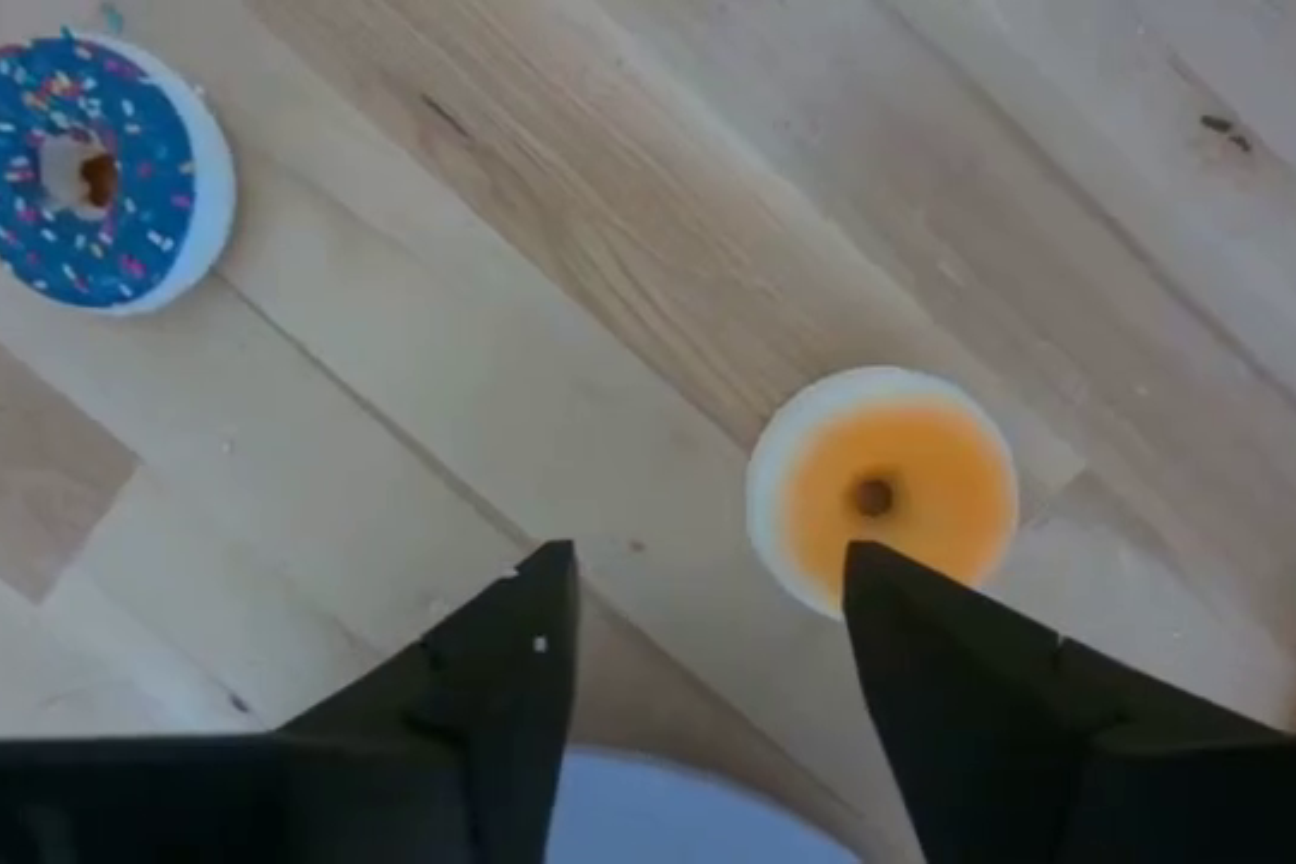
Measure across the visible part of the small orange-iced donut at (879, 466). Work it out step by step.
True span: about 4.9 cm
Edges: (748, 515), (1010, 455)
Span in pixels = sqrt((1010 - 748)^2 + (515 - 455)^2) = 269 px
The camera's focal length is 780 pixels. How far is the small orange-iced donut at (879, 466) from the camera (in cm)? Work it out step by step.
Depth = focal length * true span / span in pixels = 780 * 4.9 / 269 = 14.2 cm
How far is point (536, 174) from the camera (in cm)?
14.8
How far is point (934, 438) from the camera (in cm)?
13.8
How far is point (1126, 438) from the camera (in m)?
0.153
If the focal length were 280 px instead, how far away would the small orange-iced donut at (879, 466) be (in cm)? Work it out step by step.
Depth = focal length * true span / span in pixels = 280 * 4.9 / 269 = 5.1 cm
